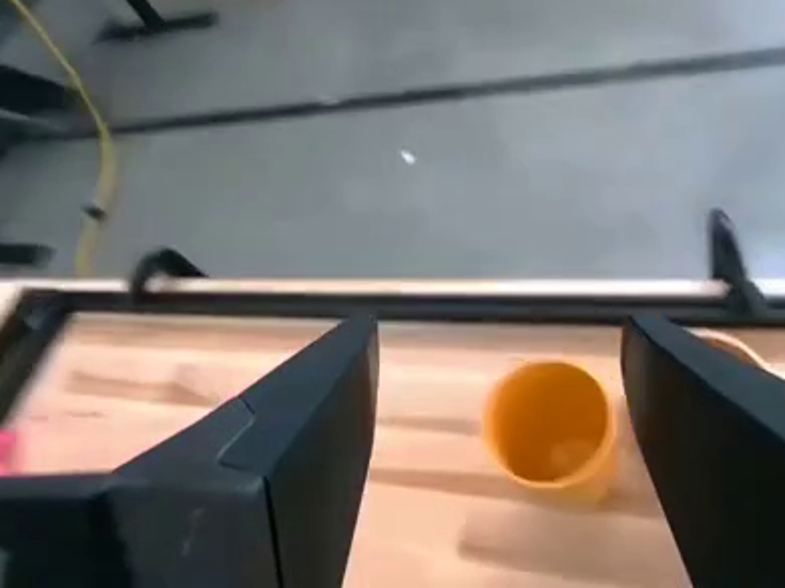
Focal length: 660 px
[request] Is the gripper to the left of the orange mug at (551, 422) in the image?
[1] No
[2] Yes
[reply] 2
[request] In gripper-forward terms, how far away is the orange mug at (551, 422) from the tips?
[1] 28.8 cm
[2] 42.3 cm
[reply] 1
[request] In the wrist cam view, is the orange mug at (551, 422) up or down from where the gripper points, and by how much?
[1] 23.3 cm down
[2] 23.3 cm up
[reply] 1
